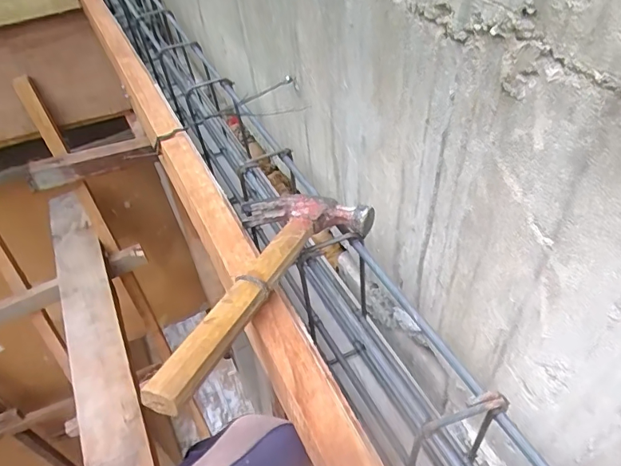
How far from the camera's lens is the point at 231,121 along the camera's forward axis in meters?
1.02

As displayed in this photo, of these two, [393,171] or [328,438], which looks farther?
[393,171]

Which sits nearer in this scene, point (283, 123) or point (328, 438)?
point (328, 438)

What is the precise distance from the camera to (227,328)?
0.34 meters

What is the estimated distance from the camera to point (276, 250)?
1.355 ft

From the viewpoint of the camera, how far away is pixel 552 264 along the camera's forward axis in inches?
13.23

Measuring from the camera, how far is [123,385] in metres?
0.95

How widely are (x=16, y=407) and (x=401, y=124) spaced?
2084 mm

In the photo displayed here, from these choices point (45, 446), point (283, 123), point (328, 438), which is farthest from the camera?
point (45, 446)

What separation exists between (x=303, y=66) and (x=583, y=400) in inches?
17.36

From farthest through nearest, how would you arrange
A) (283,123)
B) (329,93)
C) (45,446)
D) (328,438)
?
(45,446) > (283,123) > (329,93) > (328,438)

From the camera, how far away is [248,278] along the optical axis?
1.254 ft

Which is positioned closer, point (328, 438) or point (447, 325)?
point (328, 438)

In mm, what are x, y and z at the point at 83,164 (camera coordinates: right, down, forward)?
(-534, -161, 1121)

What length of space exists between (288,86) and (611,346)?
452 mm

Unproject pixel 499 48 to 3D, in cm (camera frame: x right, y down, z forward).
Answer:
(11.8, -11.5, 29.7)

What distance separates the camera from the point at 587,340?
33.6 centimetres

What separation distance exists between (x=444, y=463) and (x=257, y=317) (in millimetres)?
312

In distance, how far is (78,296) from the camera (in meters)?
1.16

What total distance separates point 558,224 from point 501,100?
9.1cm

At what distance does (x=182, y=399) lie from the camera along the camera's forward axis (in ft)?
0.96

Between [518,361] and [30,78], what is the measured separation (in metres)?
1.12

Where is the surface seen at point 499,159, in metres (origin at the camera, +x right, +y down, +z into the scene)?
(0.135, -0.052, 0.340)
